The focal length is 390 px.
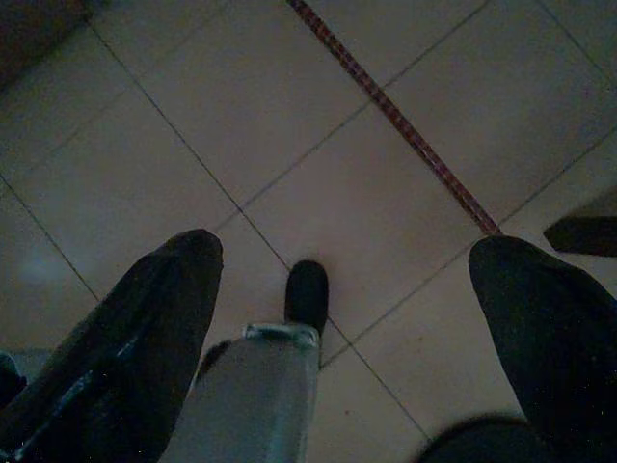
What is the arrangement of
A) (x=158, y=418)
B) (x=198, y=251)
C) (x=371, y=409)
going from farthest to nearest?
(x=371, y=409), (x=198, y=251), (x=158, y=418)

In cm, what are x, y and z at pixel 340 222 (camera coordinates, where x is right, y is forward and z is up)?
(5.4, 65.5, 0.8)

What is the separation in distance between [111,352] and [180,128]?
67.3 cm

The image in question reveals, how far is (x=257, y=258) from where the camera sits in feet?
2.163

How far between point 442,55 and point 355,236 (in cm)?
33.6

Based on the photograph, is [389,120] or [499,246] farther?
[389,120]

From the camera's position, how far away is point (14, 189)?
691mm

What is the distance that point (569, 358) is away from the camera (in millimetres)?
65

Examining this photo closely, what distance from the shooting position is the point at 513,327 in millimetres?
82

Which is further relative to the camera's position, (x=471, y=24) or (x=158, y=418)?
(x=471, y=24)

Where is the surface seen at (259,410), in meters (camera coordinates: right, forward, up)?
(-0.022, 0.173, -0.082)

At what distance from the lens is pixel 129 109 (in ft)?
2.227

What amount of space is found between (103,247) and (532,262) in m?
0.723

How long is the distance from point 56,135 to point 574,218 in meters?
0.858

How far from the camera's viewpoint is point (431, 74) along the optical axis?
0.650m

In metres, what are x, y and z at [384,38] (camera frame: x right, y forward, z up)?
(0.127, 0.654, 0.317)

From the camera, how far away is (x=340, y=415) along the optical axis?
2.114 ft

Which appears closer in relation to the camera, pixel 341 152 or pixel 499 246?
pixel 499 246

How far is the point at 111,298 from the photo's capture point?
2.64 inches

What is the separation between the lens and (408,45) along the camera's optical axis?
652 mm

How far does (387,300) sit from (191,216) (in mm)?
359

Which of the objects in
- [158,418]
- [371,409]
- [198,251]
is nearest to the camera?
[158,418]

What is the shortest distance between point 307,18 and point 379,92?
176 millimetres
